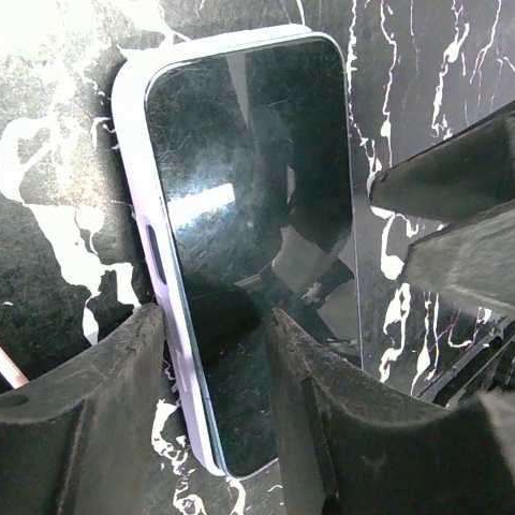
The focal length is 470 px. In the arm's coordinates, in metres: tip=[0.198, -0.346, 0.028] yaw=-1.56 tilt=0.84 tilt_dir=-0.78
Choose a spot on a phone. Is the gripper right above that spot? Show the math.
Phone: at (229, 102)
Going straight down, the gripper lands at: (211, 317)
Gap right in the image ~ 0.003 m
Gap up in the image ~ 0.066 m
Image right, in the arm's axes = (cos(yaw), sin(yaw)) = (cos(-1.56), sin(-1.56)) = (0.011, -1.000)
Image up, in the arm's axes = (-sin(yaw), cos(yaw)) = (1.000, 0.011)
Move = gap right * image right + gap up * image up = 0.003 * (0.011, -1.000) + 0.066 * (1.000, 0.011) = (0.066, -0.002) m
Goal = tip + move = (0.198, -0.346) + (0.066, -0.002) = (0.264, -0.348) m
Distance to move = sqrt(0.066**2 + (-0.002)**2) = 0.066 m
Lined up (within 0.02 m)? 0.066 >= 0.02, so no
